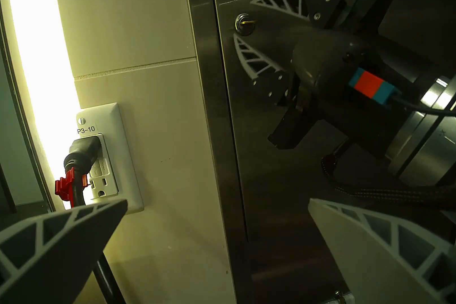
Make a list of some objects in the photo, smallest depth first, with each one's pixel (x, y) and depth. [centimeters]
- red plastic clip: [63, 186], 20.2 cm
- white wall outlet: [113, 175], 27.8 cm

